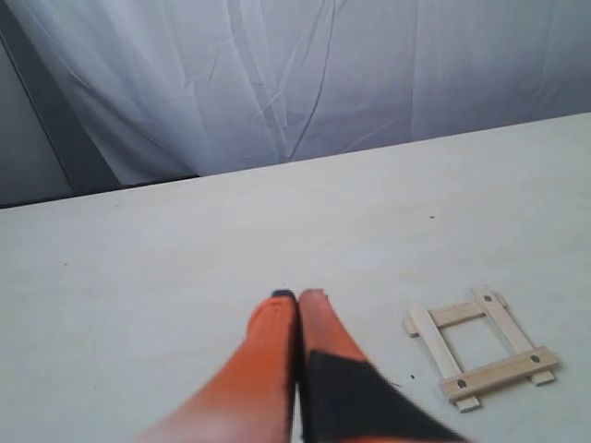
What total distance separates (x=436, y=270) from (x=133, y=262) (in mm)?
376

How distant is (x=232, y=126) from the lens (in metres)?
0.846

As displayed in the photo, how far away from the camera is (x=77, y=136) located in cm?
96.4

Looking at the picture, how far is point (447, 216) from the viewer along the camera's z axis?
607 millimetres

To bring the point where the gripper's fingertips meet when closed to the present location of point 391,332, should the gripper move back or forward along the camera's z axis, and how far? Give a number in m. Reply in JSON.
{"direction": "forward", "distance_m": 0.349}

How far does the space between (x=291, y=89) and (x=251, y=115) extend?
87 mm

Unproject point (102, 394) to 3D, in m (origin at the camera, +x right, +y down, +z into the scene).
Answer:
(-0.184, 0.186, 0.441)

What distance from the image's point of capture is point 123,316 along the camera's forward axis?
1.695ft

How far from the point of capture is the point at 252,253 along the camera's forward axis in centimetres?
58.1

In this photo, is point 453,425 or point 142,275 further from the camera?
point 142,275

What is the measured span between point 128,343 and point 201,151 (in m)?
0.478

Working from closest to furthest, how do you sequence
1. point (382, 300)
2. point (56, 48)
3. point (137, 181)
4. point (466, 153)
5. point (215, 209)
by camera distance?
point (382, 300), point (215, 209), point (466, 153), point (56, 48), point (137, 181)

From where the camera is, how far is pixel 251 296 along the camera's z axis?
1.717ft

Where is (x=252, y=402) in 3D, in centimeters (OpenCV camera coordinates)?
(-0.6, 3.0, 6.8)

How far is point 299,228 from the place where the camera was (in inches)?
24.11

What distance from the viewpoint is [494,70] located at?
2.729 ft

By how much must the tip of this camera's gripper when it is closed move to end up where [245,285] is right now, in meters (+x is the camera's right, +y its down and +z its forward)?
(-0.060, 0.069, 0.419)

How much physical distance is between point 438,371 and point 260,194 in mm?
357

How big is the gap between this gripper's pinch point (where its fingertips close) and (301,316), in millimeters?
20

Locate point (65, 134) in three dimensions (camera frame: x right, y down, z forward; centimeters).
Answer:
(-47.7, -13.9, 95.5)

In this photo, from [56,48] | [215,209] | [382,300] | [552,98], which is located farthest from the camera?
[552,98]

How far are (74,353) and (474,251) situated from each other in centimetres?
46.4

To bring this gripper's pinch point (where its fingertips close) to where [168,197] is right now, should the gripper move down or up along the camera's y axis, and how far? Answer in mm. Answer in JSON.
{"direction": "up", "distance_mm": 36}

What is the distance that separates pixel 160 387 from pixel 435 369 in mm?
263

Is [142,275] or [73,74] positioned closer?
[142,275]

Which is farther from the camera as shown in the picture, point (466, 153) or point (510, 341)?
point (466, 153)

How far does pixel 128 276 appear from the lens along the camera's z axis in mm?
567
